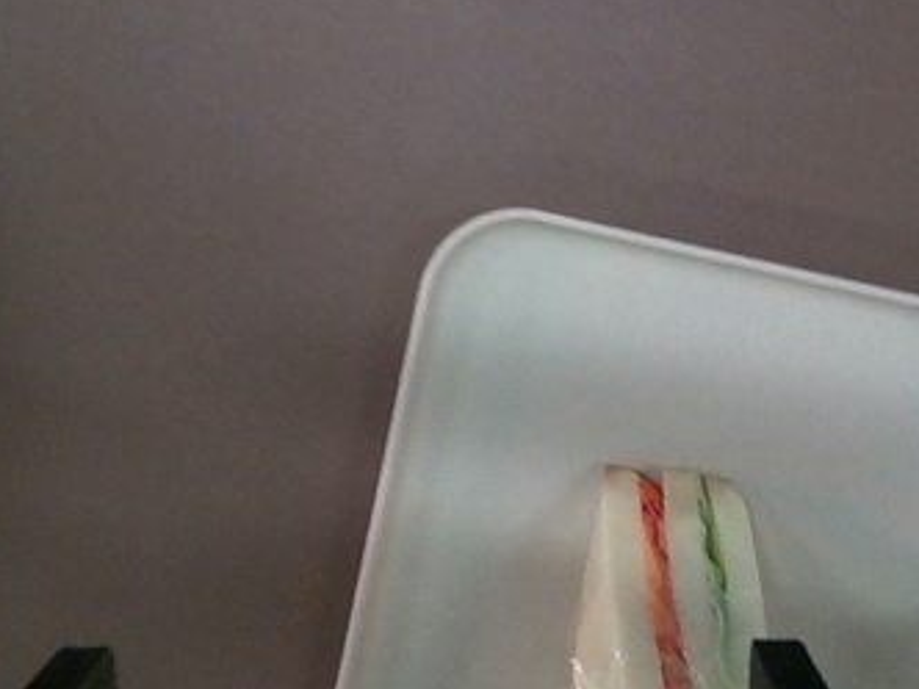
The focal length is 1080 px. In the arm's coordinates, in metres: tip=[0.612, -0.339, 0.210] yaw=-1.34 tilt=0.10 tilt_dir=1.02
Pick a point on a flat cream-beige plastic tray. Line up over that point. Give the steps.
Flat cream-beige plastic tray: pixel (914, 388)
Going straight down, the gripper lands at: (511, 363)
Gap right in the image ≈ 0.134 m
Gap up in the image ≈ -0.009 m
Image right, in the arm's axes = (cos(yaw), sin(yaw)) = (cos(-1.34), sin(-1.34)) = (0.229, -0.973)
Image up, in the arm's axes = (-sin(yaw), cos(yaw)) = (0.973, 0.229)
Move = gap right × image right + gap up × image up = 0.134 × (0.229, -0.973) + (-0.009) × (0.973, 0.229) = (0.022, -0.132) m
New position = tip + move = (0.612, -0.339) + (0.022, -0.132) = (0.634, -0.471) m
Length of the move = √(0.022² + (-0.132)²) = 0.134 m
Lined up before moving (within 0.02 m)? 0.134 ≥ 0.02, so no
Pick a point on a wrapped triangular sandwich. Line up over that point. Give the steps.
Wrapped triangular sandwich: pixel (665, 679)
Going straight down, the gripper lands at: (511, 363)
Gap right in the image ≈ 0.047 m
Gap up in the image ≈ -0.082 m
Image right, in the arm's axes = (cos(yaw), sin(yaw)) = (cos(-1.34), sin(-1.34)) = (0.229, -0.973)
Image up, in the arm's axes = (-sin(yaw), cos(yaw)) = (0.973, 0.229)
Move = gap right × image right + gap up × image up = 0.047 × (0.229, -0.973) + (-0.082) × (0.973, 0.229) = (-0.069, -0.065) m
New position = tip + move = (0.612, -0.339) + (-0.069, -0.065) = (0.543, -0.404) m
Length of the move = √((-0.069)² + (-0.065)²) = 0.095 m
Lined up before moving (within 0.02 m)? 0.095 ≥ 0.02, so no
